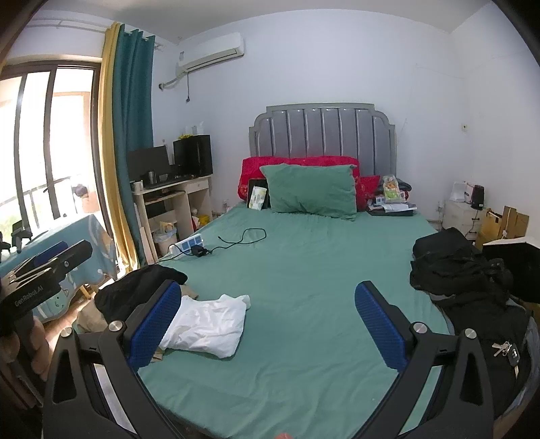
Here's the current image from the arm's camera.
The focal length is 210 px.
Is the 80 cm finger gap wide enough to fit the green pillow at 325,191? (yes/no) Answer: Yes.
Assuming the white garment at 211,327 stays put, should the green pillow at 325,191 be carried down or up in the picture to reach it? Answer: down
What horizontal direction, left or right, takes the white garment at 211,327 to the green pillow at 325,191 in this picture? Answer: right
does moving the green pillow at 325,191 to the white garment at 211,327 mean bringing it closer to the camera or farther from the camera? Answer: closer
